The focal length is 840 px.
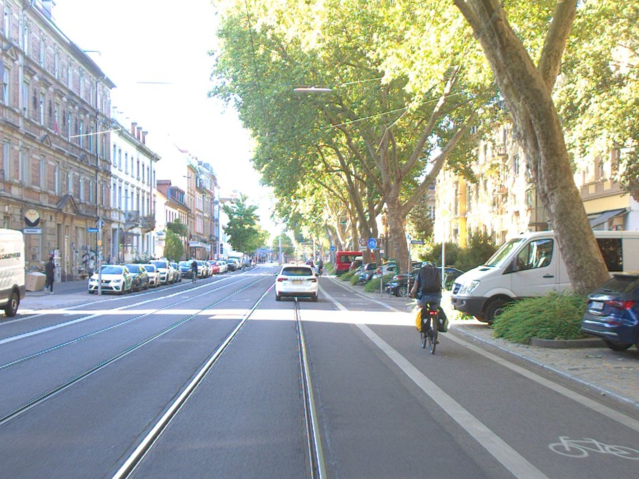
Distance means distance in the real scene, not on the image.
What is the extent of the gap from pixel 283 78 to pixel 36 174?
57.4ft

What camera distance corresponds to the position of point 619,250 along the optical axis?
802 inches

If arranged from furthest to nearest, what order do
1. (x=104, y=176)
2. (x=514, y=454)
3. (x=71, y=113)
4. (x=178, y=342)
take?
(x=104, y=176) > (x=71, y=113) > (x=178, y=342) > (x=514, y=454)

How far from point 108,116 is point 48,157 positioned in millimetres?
17282

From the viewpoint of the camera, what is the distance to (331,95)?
42417mm

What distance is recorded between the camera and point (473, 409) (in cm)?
944

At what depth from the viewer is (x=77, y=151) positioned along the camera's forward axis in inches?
2313

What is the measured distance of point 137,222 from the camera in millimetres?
76877

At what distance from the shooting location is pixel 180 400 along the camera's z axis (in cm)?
960

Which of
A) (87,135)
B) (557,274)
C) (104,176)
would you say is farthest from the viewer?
(104,176)

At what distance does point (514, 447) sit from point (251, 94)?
36155 mm

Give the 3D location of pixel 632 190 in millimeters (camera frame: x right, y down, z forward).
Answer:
(15510, -2298, 42123)

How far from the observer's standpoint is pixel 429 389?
10.8 m

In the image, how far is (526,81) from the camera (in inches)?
686

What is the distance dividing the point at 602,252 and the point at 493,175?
50938 mm

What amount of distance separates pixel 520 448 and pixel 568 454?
0.40m

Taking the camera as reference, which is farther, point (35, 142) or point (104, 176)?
point (104, 176)

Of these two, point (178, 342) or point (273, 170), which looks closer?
point (178, 342)

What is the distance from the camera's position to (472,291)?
2041 cm

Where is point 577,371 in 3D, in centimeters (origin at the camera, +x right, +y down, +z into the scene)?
(390, 191, 1279)

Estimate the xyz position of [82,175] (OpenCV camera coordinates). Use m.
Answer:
(-17.12, -4.43, 60.93)

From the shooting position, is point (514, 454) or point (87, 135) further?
point (87, 135)

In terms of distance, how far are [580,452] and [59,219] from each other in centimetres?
5077
